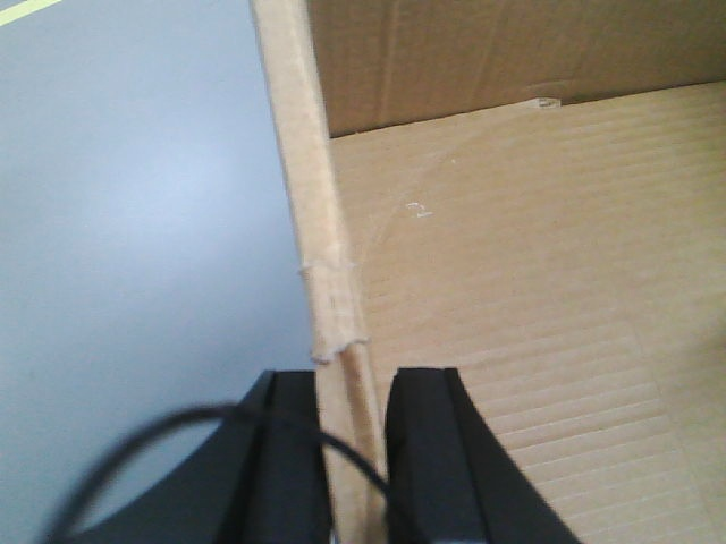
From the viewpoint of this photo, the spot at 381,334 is 28.4 cm away.
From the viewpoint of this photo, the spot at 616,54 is 31.5 cm away.
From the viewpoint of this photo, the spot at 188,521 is 6.7 cm away.
